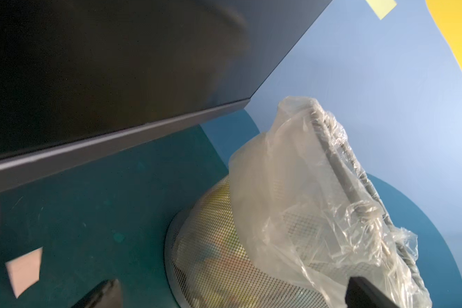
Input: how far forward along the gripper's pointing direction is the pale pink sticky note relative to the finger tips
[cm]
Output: roughly 7.9 cm
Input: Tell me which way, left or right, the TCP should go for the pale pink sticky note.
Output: left
